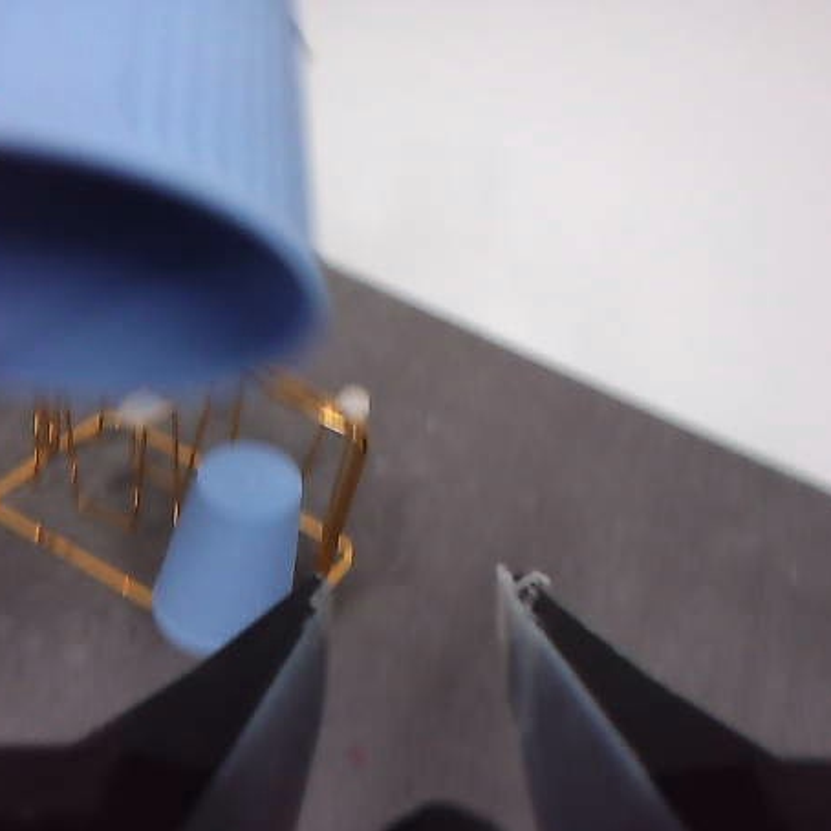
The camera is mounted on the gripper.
the mounted cup physical width: 2.8 in
depth reading for the mounted cup: 17.0 in
the mounted cup long side: 5.1 in
